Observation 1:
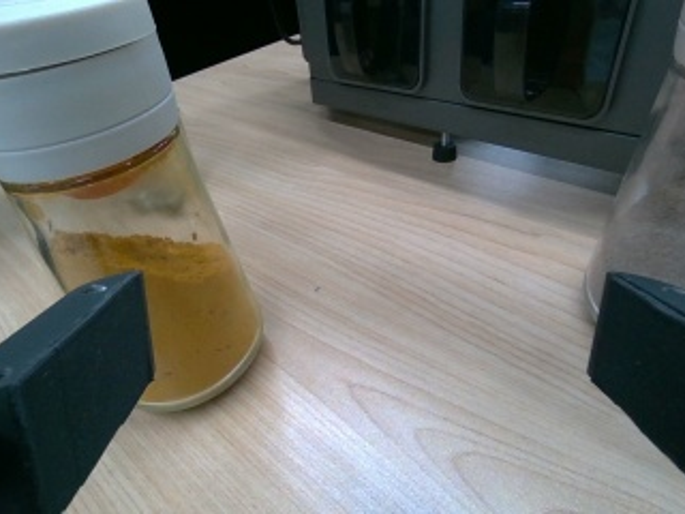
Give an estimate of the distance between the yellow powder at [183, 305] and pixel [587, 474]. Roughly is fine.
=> Approx. 133mm.
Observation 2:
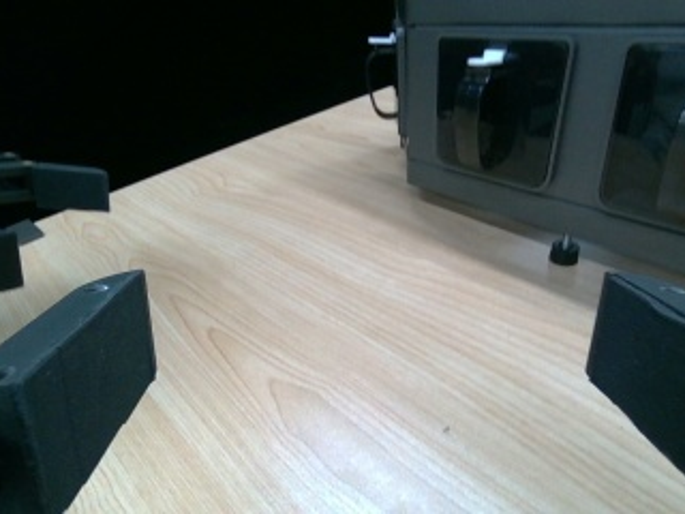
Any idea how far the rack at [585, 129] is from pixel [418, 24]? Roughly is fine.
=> Approx. 113mm.
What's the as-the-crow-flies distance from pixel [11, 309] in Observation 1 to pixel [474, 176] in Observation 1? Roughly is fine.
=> Approx. 266mm.
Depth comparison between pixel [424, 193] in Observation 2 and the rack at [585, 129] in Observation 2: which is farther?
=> Pixel [424, 193] in Observation 2.
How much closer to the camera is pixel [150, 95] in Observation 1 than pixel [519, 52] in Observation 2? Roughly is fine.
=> 116mm.
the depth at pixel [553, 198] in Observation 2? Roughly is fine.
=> Approx. 249mm.
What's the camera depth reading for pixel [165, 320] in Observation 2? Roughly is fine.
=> Approx. 269mm.
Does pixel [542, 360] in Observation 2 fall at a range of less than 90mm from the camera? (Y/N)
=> N.
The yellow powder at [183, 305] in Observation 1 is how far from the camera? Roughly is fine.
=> Approx. 143mm.
